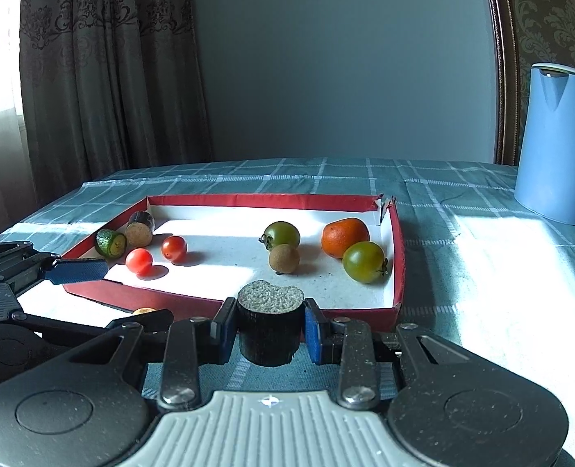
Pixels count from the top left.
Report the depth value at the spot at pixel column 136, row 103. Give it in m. 0.975 meters
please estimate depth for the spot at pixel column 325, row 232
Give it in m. 0.285 meters
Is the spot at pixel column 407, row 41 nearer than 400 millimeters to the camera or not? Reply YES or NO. NO
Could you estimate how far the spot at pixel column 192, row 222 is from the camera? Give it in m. 0.389 meters
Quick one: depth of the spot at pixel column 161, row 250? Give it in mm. 299 millimeters
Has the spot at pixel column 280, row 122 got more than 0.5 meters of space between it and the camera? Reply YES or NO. YES
